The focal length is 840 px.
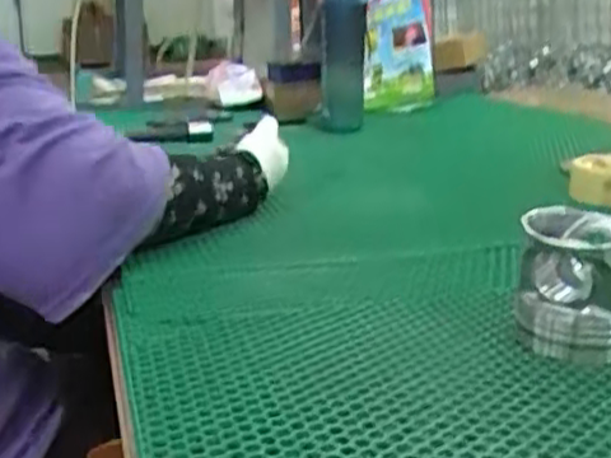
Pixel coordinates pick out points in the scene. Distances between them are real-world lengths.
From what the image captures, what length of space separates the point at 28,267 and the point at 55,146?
0.736 ft

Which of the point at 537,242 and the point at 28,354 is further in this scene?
the point at 28,354

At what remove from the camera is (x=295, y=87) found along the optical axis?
1658 mm

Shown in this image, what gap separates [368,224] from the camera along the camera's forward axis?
1254mm

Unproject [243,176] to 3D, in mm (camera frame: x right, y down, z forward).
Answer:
(-65, -55, 878)

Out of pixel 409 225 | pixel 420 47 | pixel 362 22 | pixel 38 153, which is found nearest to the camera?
pixel 38 153

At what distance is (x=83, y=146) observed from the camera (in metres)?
0.703

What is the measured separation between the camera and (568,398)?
24.03 inches

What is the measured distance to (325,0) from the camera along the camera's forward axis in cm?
151.0

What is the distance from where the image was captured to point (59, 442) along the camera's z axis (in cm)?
87.1

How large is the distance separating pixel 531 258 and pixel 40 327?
46.5 centimetres

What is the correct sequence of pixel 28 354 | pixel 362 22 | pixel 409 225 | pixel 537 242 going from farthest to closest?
pixel 362 22 > pixel 409 225 > pixel 28 354 > pixel 537 242

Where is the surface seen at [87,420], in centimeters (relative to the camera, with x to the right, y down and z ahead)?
(-22.4, 19.7, 85.8)

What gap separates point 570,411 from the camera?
2.004 ft

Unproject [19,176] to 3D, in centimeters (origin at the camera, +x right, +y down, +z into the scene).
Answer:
(-24.6, -4.6, 71.8)

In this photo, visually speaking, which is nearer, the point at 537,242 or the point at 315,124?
the point at 537,242

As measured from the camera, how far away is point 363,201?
1245 millimetres

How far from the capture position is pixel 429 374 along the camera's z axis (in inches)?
28.84

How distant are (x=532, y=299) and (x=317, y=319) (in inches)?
7.15

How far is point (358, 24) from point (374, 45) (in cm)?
10.6

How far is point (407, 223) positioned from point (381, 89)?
533 millimetres

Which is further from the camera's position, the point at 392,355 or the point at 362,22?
the point at 362,22

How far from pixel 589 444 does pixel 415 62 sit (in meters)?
1.192
